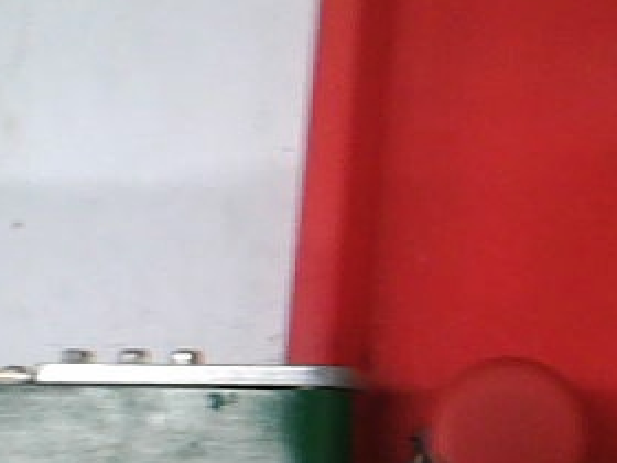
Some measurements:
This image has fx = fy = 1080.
Q: What depth does the camera see the spot at (x=342, y=358) at? Answer in a sentence.
A: From the viewpoint of this photo, the spot at (x=342, y=358) is 31.1 centimeters away.
Q: What depth does the camera see the spot at (x=250, y=435) at? Answer in a sentence.
A: From the viewpoint of this photo, the spot at (x=250, y=435) is 26.1 centimeters away.
Q: What depth does the camera see the spot at (x=525, y=329) at? Answer in a sentence.
A: From the viewpoint of this photo, the spot at (x=525, y=329) is 33.0 centimeters away.
Q: What depth does the camera see the spot at (x=514, y=413) at? Answer in a sentence.
A: From the viewpoint of this photo, the spot at (x=514, y=413) is 24.9 centimeters away.
Q: What depth does the camera see the spot at (x=186, y=117) at? Answer in a sentence.
A: From the viewpoint of this photo, the spot at (x=186, y=117) is 36.0 centimeters away.
Q: What depth does the camera see the spot at (x=474, y=78) at? Answer in a sentence.
A: From the viewpoint of this photo, the spot at (x=474, y=78) is 35.4 centimeters away.
Q: For this image, determine the depth of the spot at (x=120, y=281). Answer in a sentence.
A: Seen from the camera, the spot at (x=120, y=281) lies at a depth of 34.7 centimeters.
